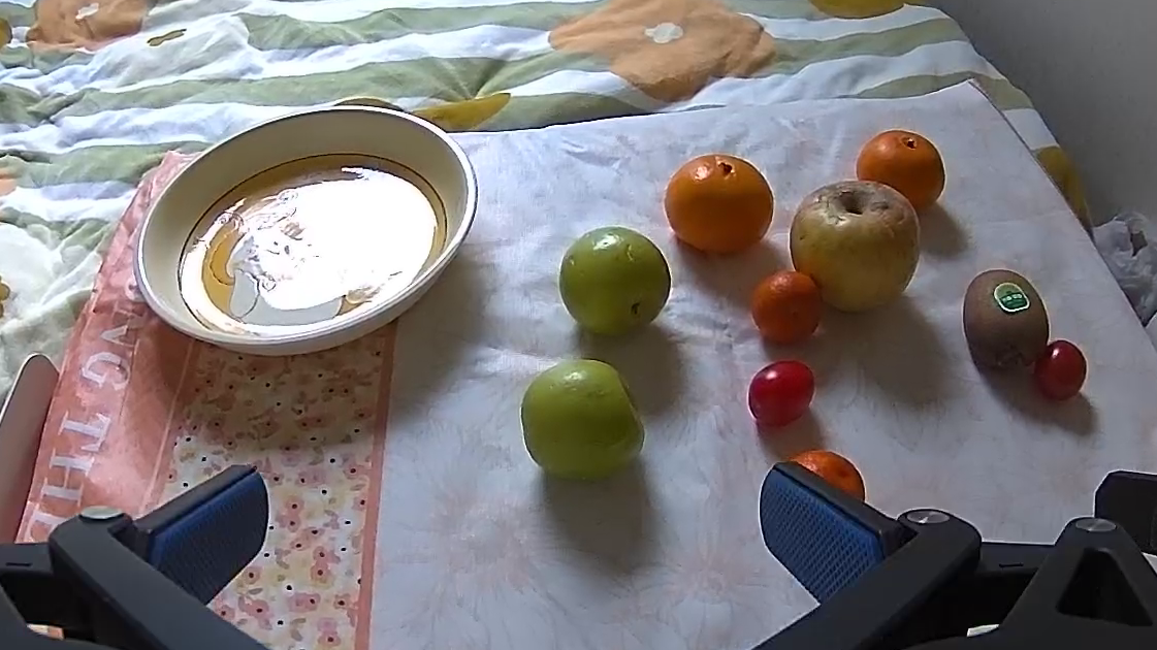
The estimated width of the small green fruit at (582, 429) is 1.9in.
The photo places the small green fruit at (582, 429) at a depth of 12.1in.
